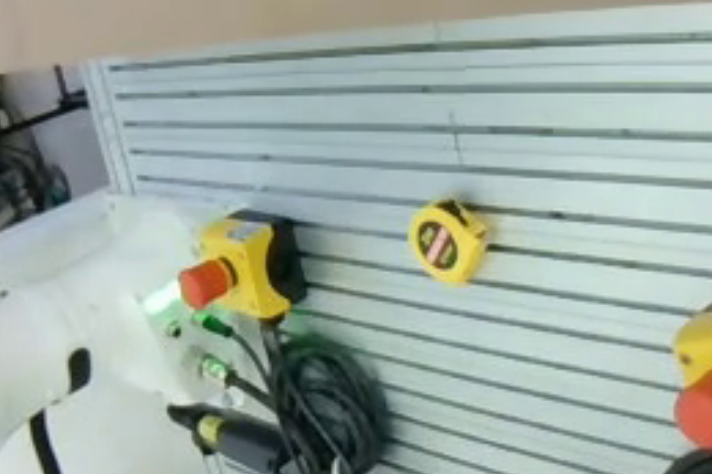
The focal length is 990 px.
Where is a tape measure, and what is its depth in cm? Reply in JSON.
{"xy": [450, 237], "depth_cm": 72.4}
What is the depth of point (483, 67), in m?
0.672
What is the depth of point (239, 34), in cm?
60.3
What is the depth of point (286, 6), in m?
0.567
